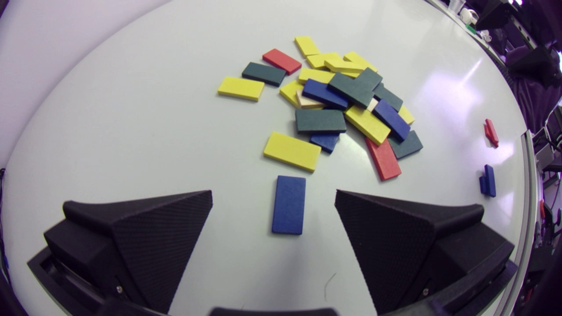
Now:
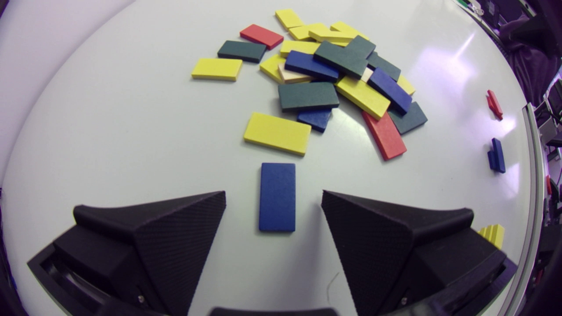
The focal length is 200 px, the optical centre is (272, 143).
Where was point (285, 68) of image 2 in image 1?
[302, 95]
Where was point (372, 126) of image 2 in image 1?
[373, 150]
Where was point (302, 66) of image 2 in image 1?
[317, 94]
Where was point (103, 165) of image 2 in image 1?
[126, 163]
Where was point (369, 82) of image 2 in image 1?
[373, 112]
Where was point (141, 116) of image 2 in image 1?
[167, 123]
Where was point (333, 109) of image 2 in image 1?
[341, 134]
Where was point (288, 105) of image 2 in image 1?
[303, 128]
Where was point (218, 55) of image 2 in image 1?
[243, 75]
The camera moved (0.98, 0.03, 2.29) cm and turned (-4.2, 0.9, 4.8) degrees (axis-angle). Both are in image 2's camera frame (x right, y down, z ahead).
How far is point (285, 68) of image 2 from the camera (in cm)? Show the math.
Same point in image 1: (302, 95)
Lens distortion: small
Corrected for the turn = (302, 95) rotated by (4.2, -0.9, -4.8) degrees = (295, 77)
Disparity in x = 295 − 285 = 10 px
Pixels from centre = 295 − 272 = 23 px
Depth = (focal length × move right − pixels from centre × move ahead) / disparity = (200 × 0.98 − 23 × 2.29) / 10 = (196 − 52.67) / 10 = 143.33 / 10 = 14.3 cm
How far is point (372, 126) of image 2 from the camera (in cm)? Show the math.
Same point in image 1: (373, 150)
Lens distortion: too large to triangulate
Depth by eye ≈ 13.3 cm
